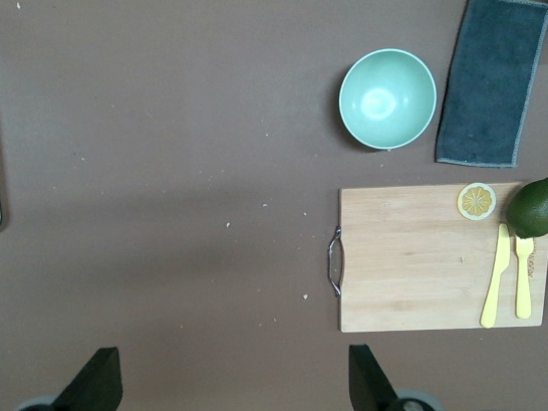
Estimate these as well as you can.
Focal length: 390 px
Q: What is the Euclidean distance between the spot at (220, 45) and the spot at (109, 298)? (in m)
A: around 0.439 m
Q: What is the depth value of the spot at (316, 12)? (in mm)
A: around 566 mm
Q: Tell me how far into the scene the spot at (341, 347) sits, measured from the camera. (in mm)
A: around 652 mm
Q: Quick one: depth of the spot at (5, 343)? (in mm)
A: around 639 mm
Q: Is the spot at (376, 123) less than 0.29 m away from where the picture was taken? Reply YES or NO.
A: NO
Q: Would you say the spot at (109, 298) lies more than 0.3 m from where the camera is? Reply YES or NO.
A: YES
